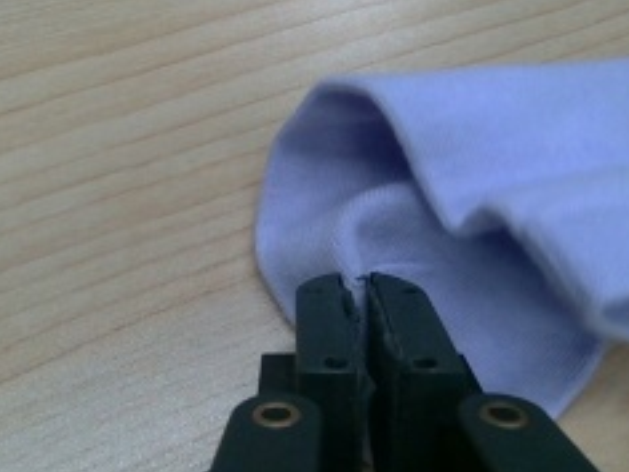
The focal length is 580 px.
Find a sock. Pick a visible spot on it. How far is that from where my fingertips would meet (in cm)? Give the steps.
Where the fingertips would meet: at (345, 329), depth ≈ 11.4 cm
Sock: at (595, 214), depth ≈ 9.1 cm
Ahead = object depth - fingertip depth = 9.1 - 11.4 = -2.3 cm
Right of the fingertips ≈ 3.8 cm
Down from the fingertips ≈ -2.0 cm
Total distance = √(ahead² + right² + down²) = √((-2.3)² + 3.8² + (-2.0)²) = 4.9 cm
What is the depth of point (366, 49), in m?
0.154
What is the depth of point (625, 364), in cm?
11.9
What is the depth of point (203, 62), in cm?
14.7
